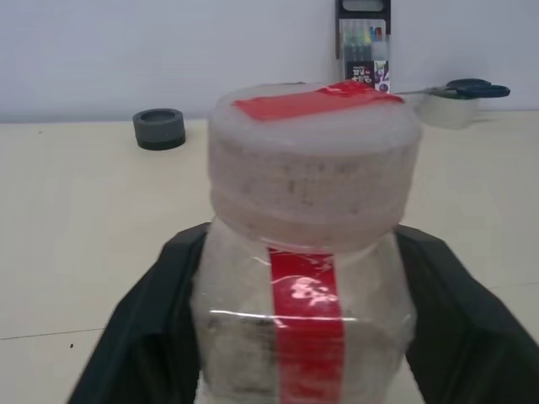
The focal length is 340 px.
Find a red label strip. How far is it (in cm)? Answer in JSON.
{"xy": [306, 320], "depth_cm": 6.1}
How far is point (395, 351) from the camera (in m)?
0.067
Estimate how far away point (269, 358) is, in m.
0.064
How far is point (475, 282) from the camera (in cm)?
6.6
